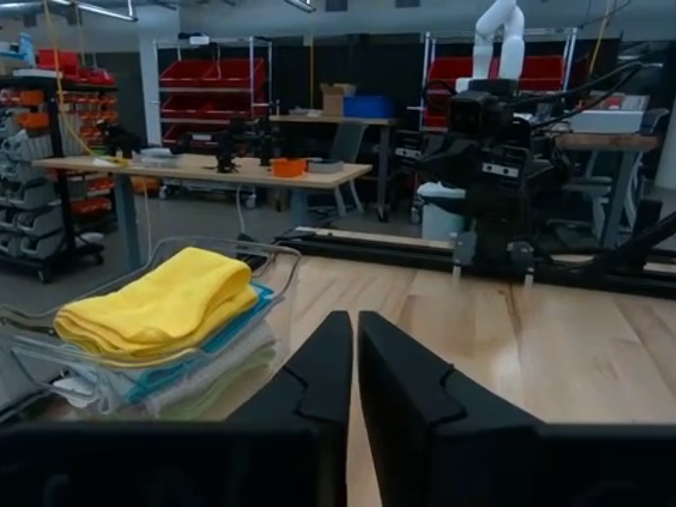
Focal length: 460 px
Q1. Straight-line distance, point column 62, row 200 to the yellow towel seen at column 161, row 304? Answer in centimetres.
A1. 327.6 centimetres

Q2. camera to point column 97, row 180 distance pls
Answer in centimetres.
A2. 351.0 centimetres

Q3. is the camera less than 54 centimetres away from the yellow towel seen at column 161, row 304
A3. Yes

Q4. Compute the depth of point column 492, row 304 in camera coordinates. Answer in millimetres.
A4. 641 millimetres

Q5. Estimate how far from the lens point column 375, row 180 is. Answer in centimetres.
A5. 444.5 centimetres

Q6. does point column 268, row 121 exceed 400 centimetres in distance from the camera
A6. No

